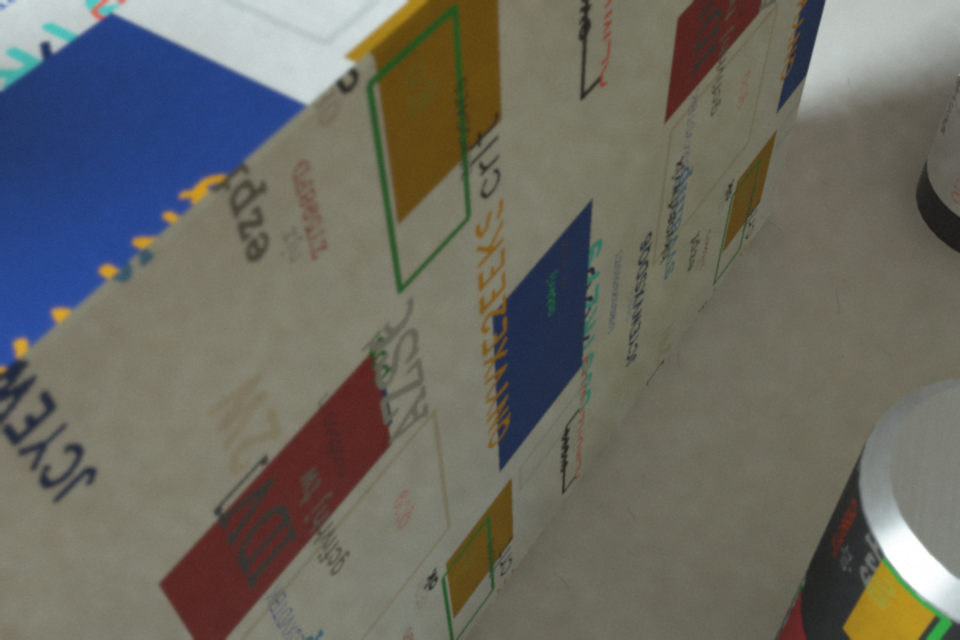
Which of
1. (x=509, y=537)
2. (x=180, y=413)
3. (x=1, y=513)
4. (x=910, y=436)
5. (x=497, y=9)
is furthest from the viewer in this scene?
(x=509, y=537)

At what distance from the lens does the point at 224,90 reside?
0.14 meters

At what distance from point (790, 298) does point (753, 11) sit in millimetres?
134

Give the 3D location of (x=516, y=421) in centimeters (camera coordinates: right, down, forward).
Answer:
(0.9, 2.5, 26.4)

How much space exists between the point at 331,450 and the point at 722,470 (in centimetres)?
18.9

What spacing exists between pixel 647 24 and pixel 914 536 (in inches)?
4.36

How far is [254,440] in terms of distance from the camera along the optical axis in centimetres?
16.3

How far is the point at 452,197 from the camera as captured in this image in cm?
18.3

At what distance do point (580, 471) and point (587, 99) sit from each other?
15.6cm

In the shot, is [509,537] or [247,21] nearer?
[247,21]

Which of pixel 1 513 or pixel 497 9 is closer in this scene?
pixel 1 513

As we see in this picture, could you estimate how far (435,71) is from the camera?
16.0 cm

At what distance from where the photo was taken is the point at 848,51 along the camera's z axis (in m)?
0.47

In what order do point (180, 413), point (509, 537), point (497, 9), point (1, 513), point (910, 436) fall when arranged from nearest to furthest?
point (1, 513) < point (180, 413) < point (497, 9) < point (910, 436) < point (509, 537)

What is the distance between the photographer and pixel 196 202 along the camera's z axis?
0.423 feet

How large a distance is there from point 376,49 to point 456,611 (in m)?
0.19

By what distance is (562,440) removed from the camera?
0.31 m

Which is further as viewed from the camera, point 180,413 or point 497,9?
point 497,9

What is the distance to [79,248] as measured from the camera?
4.93 inches

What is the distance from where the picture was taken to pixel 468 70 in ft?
0.55

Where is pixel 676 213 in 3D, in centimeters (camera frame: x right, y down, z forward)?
(5.4, -2.9, 30.1)

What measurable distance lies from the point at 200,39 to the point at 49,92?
2.1 cm

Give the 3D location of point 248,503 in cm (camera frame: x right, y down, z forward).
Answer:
(-3.6, 2.9, 17.0)
